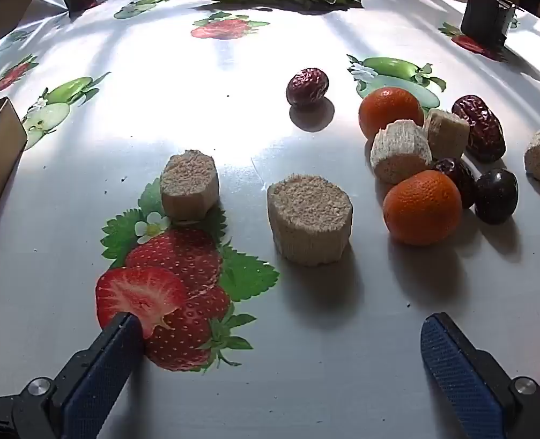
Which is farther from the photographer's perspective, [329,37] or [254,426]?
[329,37]

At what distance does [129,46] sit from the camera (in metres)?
0.262

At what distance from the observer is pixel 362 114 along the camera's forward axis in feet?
0.503

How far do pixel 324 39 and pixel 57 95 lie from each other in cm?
23.0

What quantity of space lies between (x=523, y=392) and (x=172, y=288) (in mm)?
120

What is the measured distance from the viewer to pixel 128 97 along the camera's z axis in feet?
0.662

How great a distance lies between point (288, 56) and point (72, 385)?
23.9cm

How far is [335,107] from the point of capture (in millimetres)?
184

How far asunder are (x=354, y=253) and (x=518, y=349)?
0.082 metres

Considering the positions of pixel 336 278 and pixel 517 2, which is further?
pixel 517 2

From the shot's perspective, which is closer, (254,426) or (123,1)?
(254,426)

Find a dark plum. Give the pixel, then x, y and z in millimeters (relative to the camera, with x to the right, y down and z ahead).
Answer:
(496, 196), at (101, -10, 122)

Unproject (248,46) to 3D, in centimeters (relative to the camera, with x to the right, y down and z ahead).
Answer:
(-1.8, -13.8, 23.8)

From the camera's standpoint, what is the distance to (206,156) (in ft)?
0.456

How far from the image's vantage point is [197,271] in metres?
0.125

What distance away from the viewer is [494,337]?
101 mm

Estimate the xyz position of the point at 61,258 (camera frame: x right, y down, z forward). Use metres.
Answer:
(-0.096, 0.018, 0.129)

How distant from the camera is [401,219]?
0.115 metres
